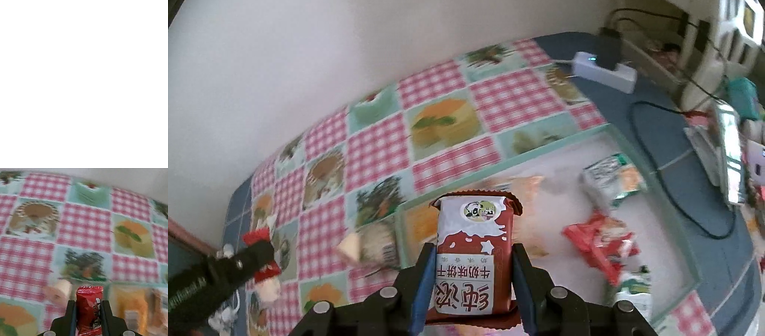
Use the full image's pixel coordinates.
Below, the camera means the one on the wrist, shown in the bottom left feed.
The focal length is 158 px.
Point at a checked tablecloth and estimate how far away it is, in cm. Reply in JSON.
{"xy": [26, 253], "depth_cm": 30.1}
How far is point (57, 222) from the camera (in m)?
0.348
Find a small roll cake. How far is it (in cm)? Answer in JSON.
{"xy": [59, 291], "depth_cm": 24.3}
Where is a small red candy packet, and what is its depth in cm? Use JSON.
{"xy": [88, 310], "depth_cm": 11.0}
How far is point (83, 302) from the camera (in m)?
0.109
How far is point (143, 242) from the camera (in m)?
0.383
